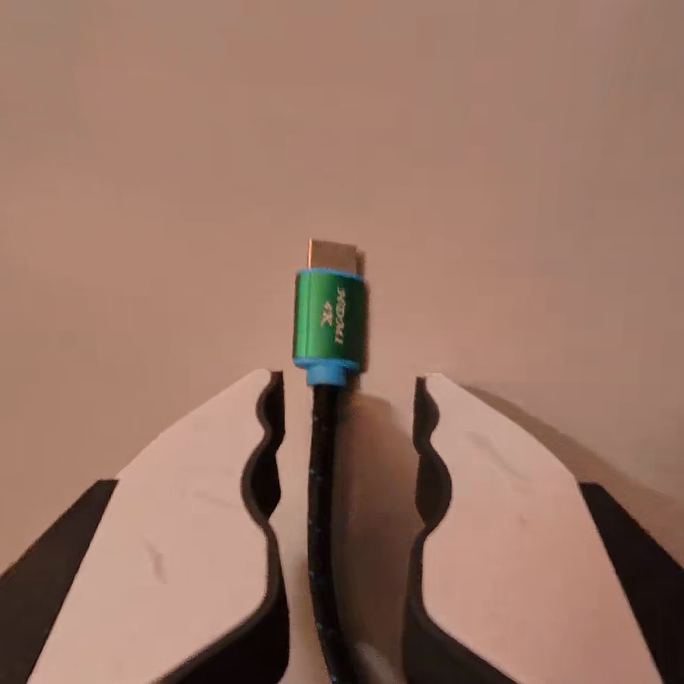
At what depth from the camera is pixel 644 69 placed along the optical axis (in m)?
0.160

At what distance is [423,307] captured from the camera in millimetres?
165

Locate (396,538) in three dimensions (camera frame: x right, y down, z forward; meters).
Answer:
(0.016, 0.057, 0.153)

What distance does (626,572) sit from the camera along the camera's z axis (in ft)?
0.237

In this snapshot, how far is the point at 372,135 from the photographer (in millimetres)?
181

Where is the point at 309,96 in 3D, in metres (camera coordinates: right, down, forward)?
(-0.009, -0.073, 0.190)

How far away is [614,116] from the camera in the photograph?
0.160 m

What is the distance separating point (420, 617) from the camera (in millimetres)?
66

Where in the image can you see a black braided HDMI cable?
(326, 519)

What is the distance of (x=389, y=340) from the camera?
166mm

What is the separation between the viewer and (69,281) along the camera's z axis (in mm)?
206
